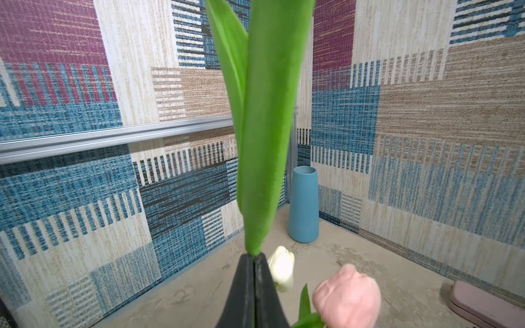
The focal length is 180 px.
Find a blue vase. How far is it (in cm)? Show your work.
Location: (303, 222)
Edges: (303, 242), (305, 166)
Span in pixels = sqrt((305 - 303)^2 + (242 - 166)^2) = 76 px
Physical span ≈ 22.6 cm
Depth = focal length * physical span / span in pixels = 180 * 22.6 / 76 = 53.5 cm
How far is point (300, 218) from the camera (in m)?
0.568
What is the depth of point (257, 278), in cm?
7.4
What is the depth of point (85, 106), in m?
0.354
